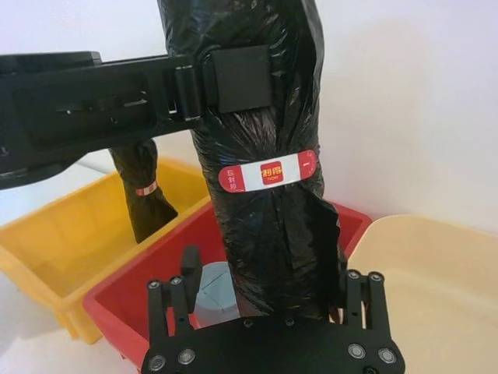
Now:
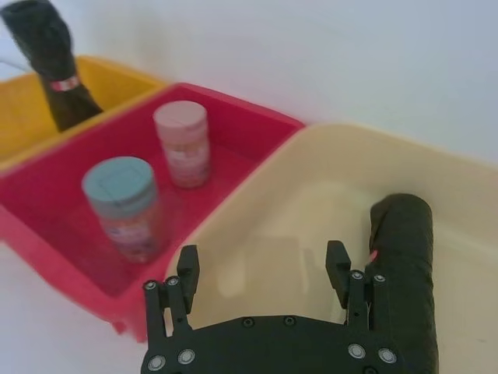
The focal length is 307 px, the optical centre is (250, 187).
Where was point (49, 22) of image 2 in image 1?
[143, 142]
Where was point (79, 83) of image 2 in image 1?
[157, 186]
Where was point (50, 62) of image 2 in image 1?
[139, 173]
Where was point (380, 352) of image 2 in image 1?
on the gripper
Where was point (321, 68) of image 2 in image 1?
[381, 167]
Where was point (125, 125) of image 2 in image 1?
[201, 224]
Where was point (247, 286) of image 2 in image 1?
out of view
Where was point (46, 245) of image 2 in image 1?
hidden
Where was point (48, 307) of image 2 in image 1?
out of view
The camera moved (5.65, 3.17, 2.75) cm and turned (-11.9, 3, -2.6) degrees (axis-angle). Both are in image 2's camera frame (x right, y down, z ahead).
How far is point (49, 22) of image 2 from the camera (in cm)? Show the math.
Match in image 1: (143, 142)
Lens distortion: small
With the camera's turn undone = (143, 142) rotated by (11.9, -3, 2.6) degrees = (122, 66)
Parallax in x = 122 − 49 = 73 px
Pixels from centre = 122 − 250 = -128 px
Depth = (focal length × move right − pixels from centre × move ahead) ÷ parallax = (307 × 5.65 − (-128) × 2.75) ÷ 73 = (1734.55 − (-352)) ÷ 73 = 2086.55 ÷ 73 = 28.6 cm
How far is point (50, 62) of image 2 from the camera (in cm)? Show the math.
Match in image 1: (139, 173)
Lens distortion: small
With the camera's turn undone = (139, 173) rotated by (11.9, -3, 2.6) degrees = (119, 101)
Parallax in x = 119 − 50 = 69 px
Pixels from centre = 119 − 250 = -131 px
Depth = (focal length × move right − pixels from centre × move ahead) ÷ parallax = (307 × 5.65 − (-131) × 2.75) ÷ 69 = (1734.55 − (-360.25)) ÷ 69 = 2094.8 ÷ 69 = 30.4 cm
